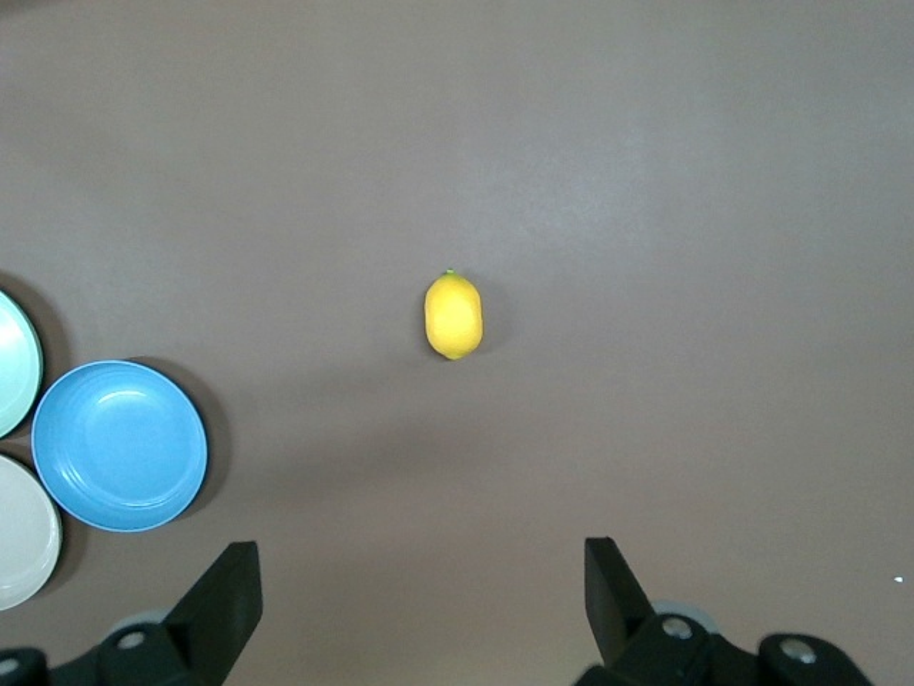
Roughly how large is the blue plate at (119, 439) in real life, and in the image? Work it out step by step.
Actual size ≈ 18.8 cm
Edges: (33, 445), (206, 445)
Size in the image = 206 - 33 = 173 px
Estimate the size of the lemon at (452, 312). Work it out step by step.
Actual size ≈ 9.1 cm
Edges: (450, 270), (456, 359)
Size in the image = √((456 - 450)² + (359 - 270)²) = 89 px
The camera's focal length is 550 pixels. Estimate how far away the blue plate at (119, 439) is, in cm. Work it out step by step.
Distance from the camera = focal length × actual size / size in the image = 550 × 18.8 / 173 = 59.8 cm
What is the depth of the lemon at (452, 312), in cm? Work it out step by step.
Distance from the camera = focal length × actual size / size in the image = 550 × 9.1 / 89 = 56.2 cm
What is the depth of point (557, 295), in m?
0.60
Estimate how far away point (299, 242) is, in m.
0.60
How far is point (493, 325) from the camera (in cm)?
60.7
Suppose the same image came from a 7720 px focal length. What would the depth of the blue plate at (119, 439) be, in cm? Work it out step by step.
Distance from the camera = focal length × actual size / size in the image = 7720 × 18.8 / 173 = 838.9 cm
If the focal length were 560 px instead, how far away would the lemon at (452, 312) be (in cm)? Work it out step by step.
Distance from the camera = focal length × actual size / size in the image = 560 × 9.1 / 89 = 57.3 cm
